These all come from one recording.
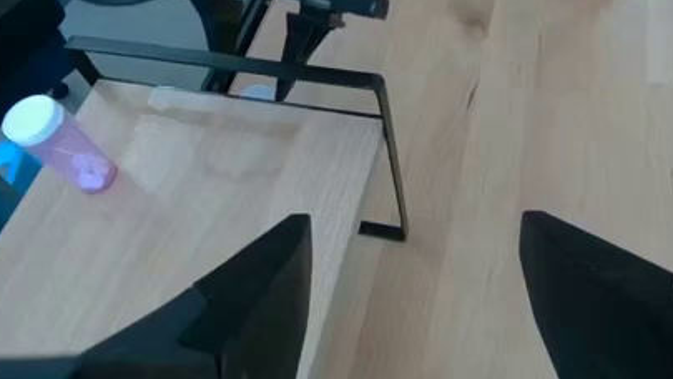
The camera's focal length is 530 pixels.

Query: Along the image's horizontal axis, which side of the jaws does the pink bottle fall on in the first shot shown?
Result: left
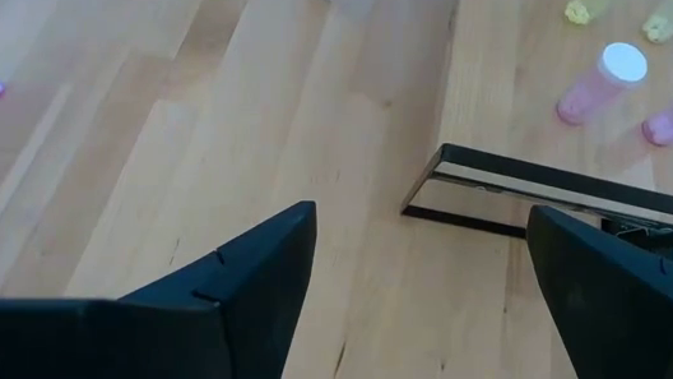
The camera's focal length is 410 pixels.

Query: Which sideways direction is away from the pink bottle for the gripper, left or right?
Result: left
